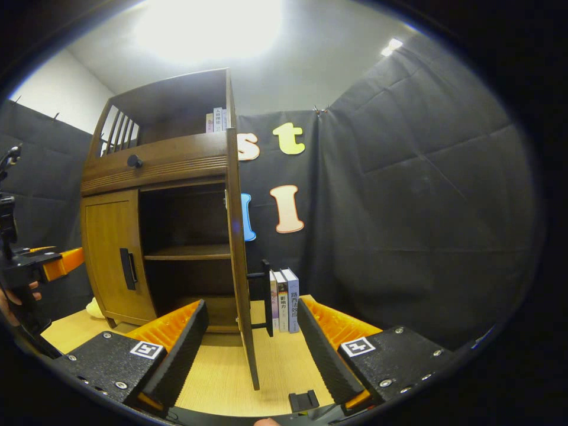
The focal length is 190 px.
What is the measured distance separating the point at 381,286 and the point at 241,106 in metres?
1.569

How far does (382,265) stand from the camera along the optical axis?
0.660m

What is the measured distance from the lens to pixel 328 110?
42.96 inches

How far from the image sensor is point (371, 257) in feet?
2.363

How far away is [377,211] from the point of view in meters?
0.729

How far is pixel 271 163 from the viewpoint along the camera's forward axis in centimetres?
117.1

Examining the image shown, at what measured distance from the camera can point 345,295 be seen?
2.714ft

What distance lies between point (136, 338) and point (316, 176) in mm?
1225

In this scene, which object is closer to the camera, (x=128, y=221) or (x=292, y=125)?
(x=128, y=221)

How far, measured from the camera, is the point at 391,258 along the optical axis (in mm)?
630

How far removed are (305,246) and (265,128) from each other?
943 mm

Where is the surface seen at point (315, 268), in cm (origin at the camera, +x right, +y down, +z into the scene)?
(20.7, 39.2, 113.1)

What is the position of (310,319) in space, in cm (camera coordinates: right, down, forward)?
(2.3, 8.6, 11.7)

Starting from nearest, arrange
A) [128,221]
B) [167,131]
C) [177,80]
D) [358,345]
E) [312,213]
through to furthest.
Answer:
[358,345] → [128,221] → [177,80] → [167,131] → [312,213]

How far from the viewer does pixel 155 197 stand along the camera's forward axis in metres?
0.568

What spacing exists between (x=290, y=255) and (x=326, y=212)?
362 mm

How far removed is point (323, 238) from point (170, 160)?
922 millimetres

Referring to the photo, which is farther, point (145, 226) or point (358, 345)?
point (145, 226)

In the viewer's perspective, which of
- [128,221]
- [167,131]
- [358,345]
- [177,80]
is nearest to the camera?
[358,345]

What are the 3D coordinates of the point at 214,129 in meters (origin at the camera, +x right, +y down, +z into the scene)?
(-0.280, -0.406, 0.695)

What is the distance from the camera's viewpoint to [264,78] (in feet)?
4.145

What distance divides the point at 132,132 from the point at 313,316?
115.3 centimetres

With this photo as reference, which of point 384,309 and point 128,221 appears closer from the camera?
point 128,221
